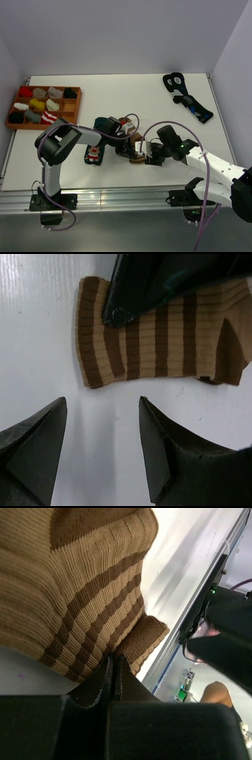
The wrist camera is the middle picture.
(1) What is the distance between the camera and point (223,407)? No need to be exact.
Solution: 226 mm from the camera.
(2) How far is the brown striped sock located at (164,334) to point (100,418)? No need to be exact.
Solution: I get 89 mm.
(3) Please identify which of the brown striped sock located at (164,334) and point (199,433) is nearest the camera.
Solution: Pretty sure it's the brown striped sock located at (164,334).
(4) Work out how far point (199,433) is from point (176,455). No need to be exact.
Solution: Approximately 171 mm.
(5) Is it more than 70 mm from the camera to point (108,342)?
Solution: Yes.
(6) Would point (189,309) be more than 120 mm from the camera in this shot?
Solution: Yes.
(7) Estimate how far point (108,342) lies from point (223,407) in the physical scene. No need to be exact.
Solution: roughly 129 mm
